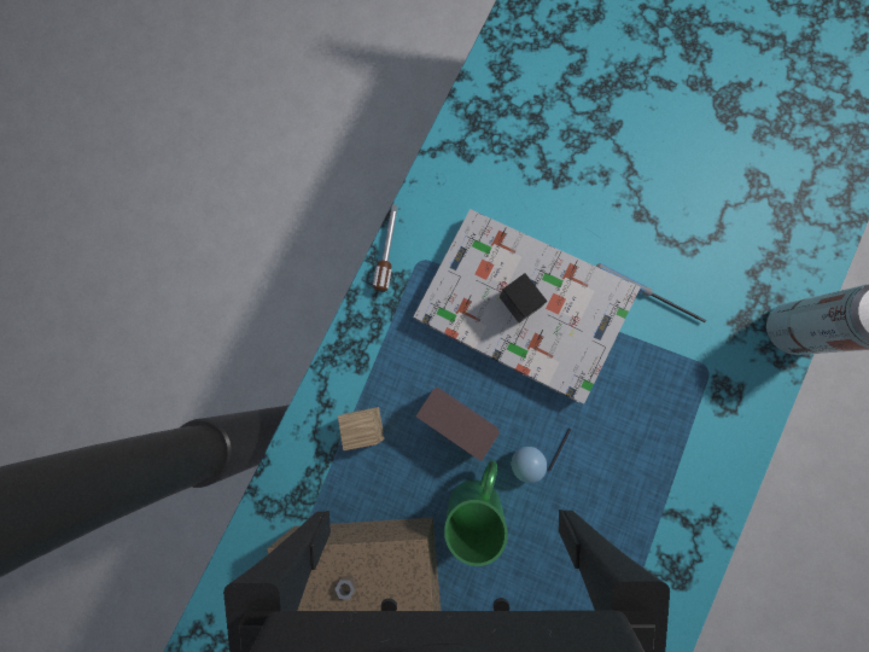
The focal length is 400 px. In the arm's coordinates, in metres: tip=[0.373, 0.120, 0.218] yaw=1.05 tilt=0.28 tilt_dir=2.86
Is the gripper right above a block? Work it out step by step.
Block: pixel (459, 423)
Spot straight below the gripper: (460, 432)
Gap right in the picture: about -0.001 m
Gap up in the picture: about 0.010 m
Picture right, in the arm's axes = (cos(yaw), sin(yaw)) = (cos(1.05), sin(1.05)) = (0.498, 0.867)
Picture up, in the arm's axes = (-sin(yaw), cos(yaw)) = (-0.867, 0.498)
Move = gap right * picture right + gap up * picture up = -0.001 * (0.498, 0.867) + 0.010 * (-0.867, 0.498) = (-0.009, 0.004) m
Target = tip + move = (0.373, 0.120) + (-0.009, 0.004) = (0.364, 0.124) m
Distance to move = sqrt((-0.009)^2 + 0.004^2) = 0.010 m
Lined up (within 0.02 m)? 0.010 < 0.02, so yes
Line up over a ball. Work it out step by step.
Ball: pixel (529, 465)
Spot straight below the gripper: (460, 432)
Gap right in the picture: about 0.080 m
Gap up in the picture: about -0.042 m
Picture right, in the arm's axes = (cos(yaw), sin(yaw)) = (cos(1.05), sin(1.05)) = (0.498, 0.867)
Picture up, in the arm's axes = (-sin(yaw), cos(yaw)) = (-0.867, 0.498)
Move = gap right * picture right + gap up * picture up = 0.080 * (0.498, 0.867) + (-0.042) * (-0.867, 0.498) = (0.076, 0.048) m
Target = tip + move = (0.373, 0.120) + (0.076, 0.048) = (0.449, 0.168) m
Distance to move = sqrt(0.076^2 + 0.048^2) = 0.090 m
Lined up already (within 0.02 m)? 0.090 >= 0.02, so no
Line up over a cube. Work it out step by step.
Cube: pixel (361, 429)
Spot straight below the gripper: (460, 432)
Gap right in the picture: about -0.123 m
Gap up in the picture: about 0.001 m
Picture right, in the arm's axes = (cos(yaw), sin(yaw)) = (cos(1.05), sin(1.05)) = (0.498, 0.867)
Picture up, in the arm's axes = (-sin(yaw), cos(yaw)) = (-0.867, 0.498)
Move = gap right * picture right + gap up * picture up = -0.123 * (0.498, 0.867) + 0.001 * (-0.867, 0.498) = (-0.062, -0.106) m
Target = tip + move = (0.373, 0.120) + (-0.062, -0.106) = (0.311, 0.014) m
Distance to move = sqrt((-0.062)^2 + (-0.106)^2) = 0.123 m
Lined up already (within 0.02 m)? 0.123 >= 0.02, so no
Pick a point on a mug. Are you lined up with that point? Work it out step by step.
Mug: pixel (476, 522)
Spot straight below the gripper: (460, 432)
Gap right in the picture: about 0.016 m
Gap up in the picture: about -0.119 m
Picture right, in the arm's axes = (cos(yaw), sin(yaw)) = (cos(1.05), sin(1.05)) = (0.498, 0.867)
Picture up, in the arm's axes = (-sin(yaw), cos(yaw)) = (-0.867, 0.498)
Move = gap right * picture right + gap up * picture up = 0.016 * (0.498, 0.867) + (-0.119) * (-0.867, 0.498) = (0.111, -0.045) m
Target = tip + move = (0.373, 0.120) + (0.111, -0.045) = (0.484, 0.075) m
Distance to move = sqrt(0.111^2 + (-0.045)^2) = 0.120 m
Lined up (within 0.02 m)? 0.120 >= 0.02, so no
